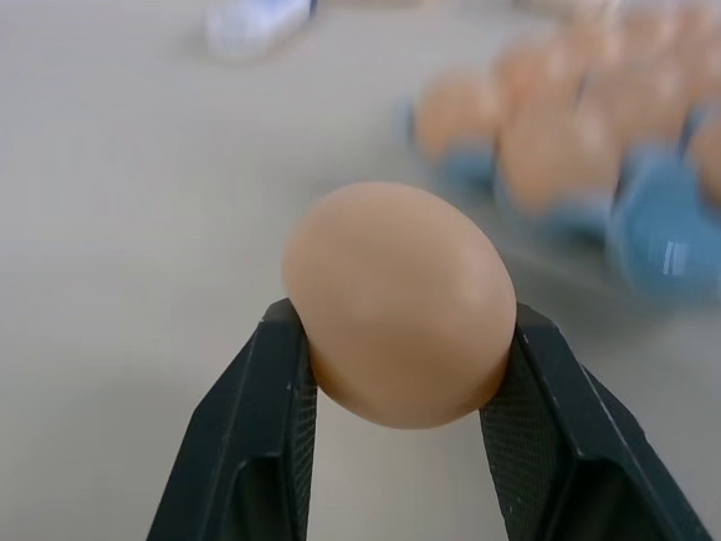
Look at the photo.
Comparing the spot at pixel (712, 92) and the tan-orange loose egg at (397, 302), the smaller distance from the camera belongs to the tan-orange loose egg at (397, 302).
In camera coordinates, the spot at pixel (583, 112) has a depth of 168 mm.
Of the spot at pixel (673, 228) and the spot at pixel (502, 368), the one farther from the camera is the spot at pixel (673, 228).
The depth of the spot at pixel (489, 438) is 84 mm.
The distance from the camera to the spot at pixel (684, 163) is 167 mm.
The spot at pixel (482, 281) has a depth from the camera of 78 mm.
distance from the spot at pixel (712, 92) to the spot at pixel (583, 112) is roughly 84 mm
